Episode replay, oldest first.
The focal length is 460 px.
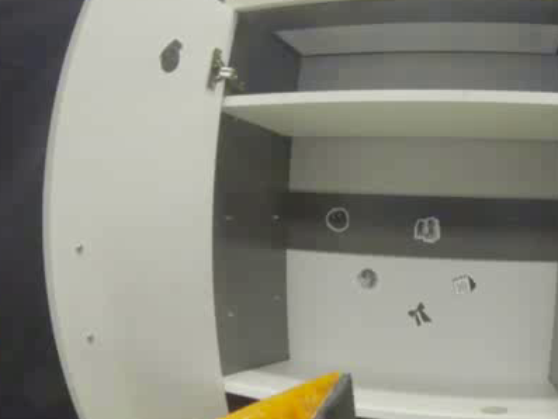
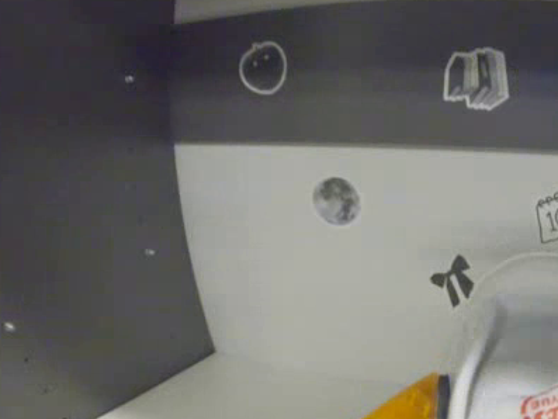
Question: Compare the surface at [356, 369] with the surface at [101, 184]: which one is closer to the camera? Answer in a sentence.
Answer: Of the surface at [356, 369] and the surface at [101, 184], the lower depth value goes to the surface at [101, 184].

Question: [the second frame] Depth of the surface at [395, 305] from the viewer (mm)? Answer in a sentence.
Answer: The distance from the camera to the surface at [395, 305] comes out to 343 millimeters.

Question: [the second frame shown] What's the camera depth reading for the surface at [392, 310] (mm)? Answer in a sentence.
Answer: Seen from the camera, the surface at [392, 310] lies at a depth of 346 millimeters.

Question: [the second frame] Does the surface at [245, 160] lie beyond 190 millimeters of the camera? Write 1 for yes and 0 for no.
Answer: 1

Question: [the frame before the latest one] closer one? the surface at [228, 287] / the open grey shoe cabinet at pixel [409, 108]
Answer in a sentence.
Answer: Of the surface at [228, 287] and the open grey shoe cabinet at pixel [409, 108], the shallower in depth is the open grey shoe cabinet at pixel [409, 108].

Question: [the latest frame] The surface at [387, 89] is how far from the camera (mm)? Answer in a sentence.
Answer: The distance from the camera to the surface at [387, 89] comes out to 294 millimeters.

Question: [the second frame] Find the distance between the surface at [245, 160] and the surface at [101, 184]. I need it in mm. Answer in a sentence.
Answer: Going straight from the surface at [245, 160] to the surface at [101, 184] covers 121 millimeters.

